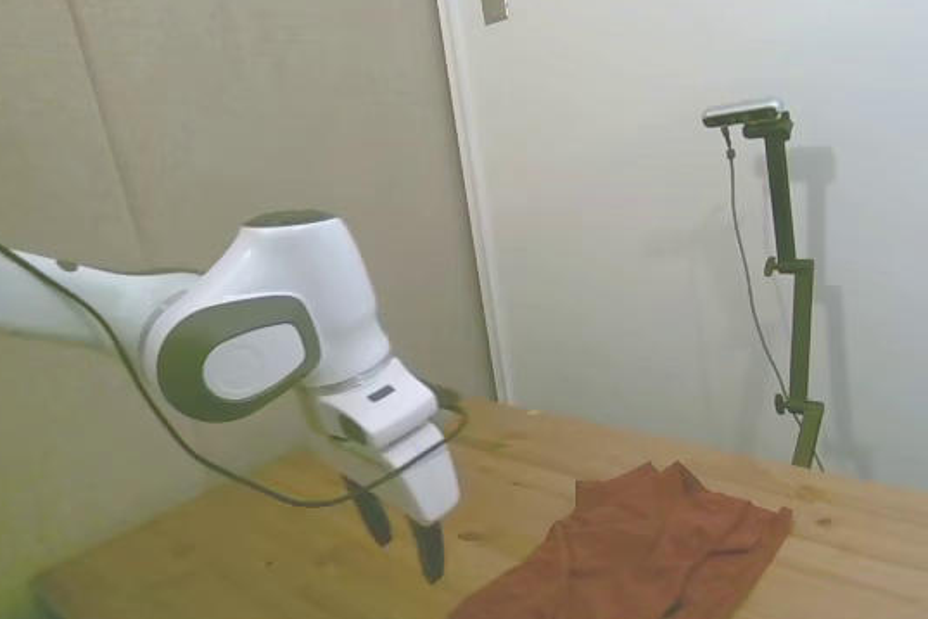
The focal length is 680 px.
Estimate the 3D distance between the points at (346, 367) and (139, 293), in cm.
16.6
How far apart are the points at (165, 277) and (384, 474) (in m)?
0.232
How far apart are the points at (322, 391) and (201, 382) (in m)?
0.101
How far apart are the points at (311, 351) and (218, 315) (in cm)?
6.7
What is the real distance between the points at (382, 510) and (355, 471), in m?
0.075
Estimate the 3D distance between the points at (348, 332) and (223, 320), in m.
0.094
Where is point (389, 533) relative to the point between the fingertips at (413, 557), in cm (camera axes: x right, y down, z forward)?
-2.8, -1.5, 2.5
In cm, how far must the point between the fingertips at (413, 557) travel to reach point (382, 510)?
5.4
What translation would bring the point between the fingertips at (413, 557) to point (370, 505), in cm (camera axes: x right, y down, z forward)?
-4.2, -4.8, 0.4
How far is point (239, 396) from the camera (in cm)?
45.7
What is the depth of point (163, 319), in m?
0.459
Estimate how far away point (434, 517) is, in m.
0.526
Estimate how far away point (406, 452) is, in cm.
51.4
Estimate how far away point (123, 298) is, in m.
0.514
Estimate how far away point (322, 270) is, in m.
0.493
